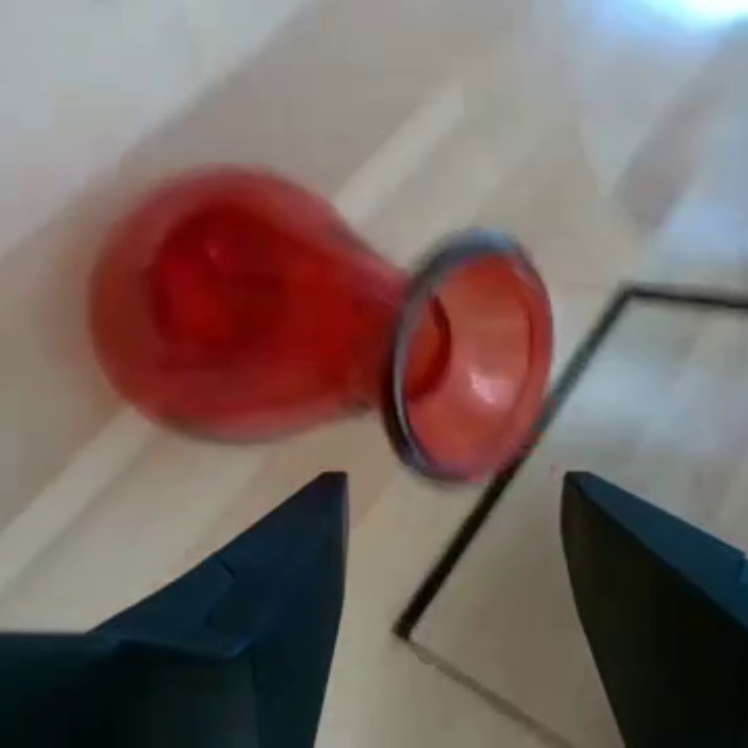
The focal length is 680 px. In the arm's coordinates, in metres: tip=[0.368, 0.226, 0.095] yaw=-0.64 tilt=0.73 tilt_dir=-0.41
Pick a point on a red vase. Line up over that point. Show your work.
Red vase: pixel (281, 331)
Where the gripper would land: (427, 489)
Offset right in the picture ≈ -0.003 m
Offset up in the picture ≈ 0.024 m
Picture right, in the arm's axes = (cos(yaw), sin(yaw)) = (cos(-0.64), sin(-0.64)) = (0.802, -0.597)
Picture up, in the arm's axes = (-sin(yaw), cos(yaw)) = (0.597, 0.802)
Move = offset right × picture right + offset up × picture up = -0.003 × (0.802, -0.597) + 0.024 × (0.597, 0.802) = (0.012, 0.021) m
Goal = tip + move = (0.368, 0.226) + (0.012, 0.021) = (0.380, 0.247) m
Length of the move = √(0.012² + 0.021²) = 0.024 m
Lined up already (within 0.02 m)? 0.024 ≥ 0.02, so no
